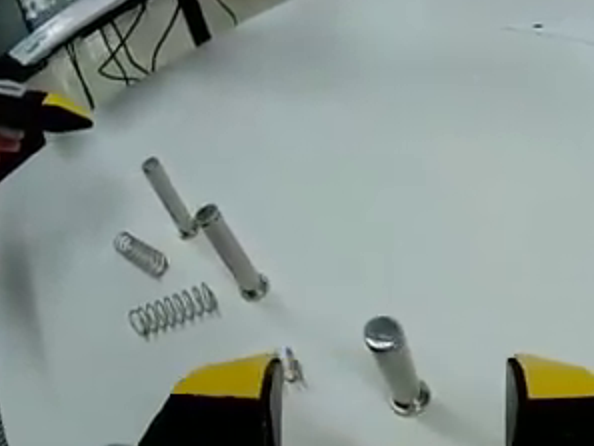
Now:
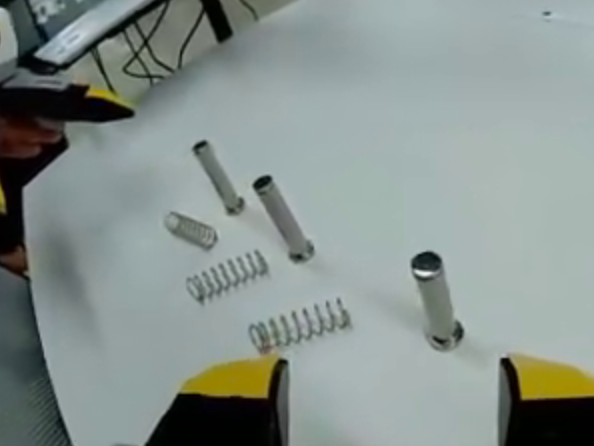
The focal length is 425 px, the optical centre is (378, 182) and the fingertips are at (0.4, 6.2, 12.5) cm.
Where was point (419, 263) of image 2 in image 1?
[373, 332]
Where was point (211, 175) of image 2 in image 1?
[161, 195]
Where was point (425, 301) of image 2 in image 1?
[383, 370]
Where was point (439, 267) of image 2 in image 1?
[398, 337]
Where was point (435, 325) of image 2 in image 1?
[396, 389]
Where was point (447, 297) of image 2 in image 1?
[409, 363]
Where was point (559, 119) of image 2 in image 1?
[550, 141]
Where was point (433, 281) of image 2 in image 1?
[392, 351]
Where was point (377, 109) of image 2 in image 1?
[350, 125]
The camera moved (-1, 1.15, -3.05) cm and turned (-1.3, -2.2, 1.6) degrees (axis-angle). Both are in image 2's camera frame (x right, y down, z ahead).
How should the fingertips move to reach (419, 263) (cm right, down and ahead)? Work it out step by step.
Match in image 1: (373, 332)
Lens distortion: too large to triangulate
Depth by eye ≈ 15.3 cm
Right of the camera = (x - centre x) × depth / focal length = (419 - 378) × 15.3 / 425 = 1.5 cm
Down from the camera = (y - centre y) × depth / focal length = (263 - 182) × 15.3 / 425 = 2.9 cm
From the fingertips = (right, down, depth) - fingertips = (1.5, 2.9, 15.3) - (0.4, 6.2, 12.5) = (1.1, -3.3, 2.8) cm
Would the fingertips close on that exact spot? no
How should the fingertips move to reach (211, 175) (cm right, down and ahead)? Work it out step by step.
Match in image 1: (161, 195)
Lens distortion: too large to triangulate
Depth by eye ≈ 27.6 cm
Right of the camera ≈ -11.5 cm
Down from the camera ≈ -0.5 cm
From the fingertips = (right, down, depth) - fingertips = (-11.5, -0.5, 27.6) - (0.4, 6.2, 12.5) = (-11.9, -6.7, 15.1) cm
Would the fingertips close on that exact spot? no
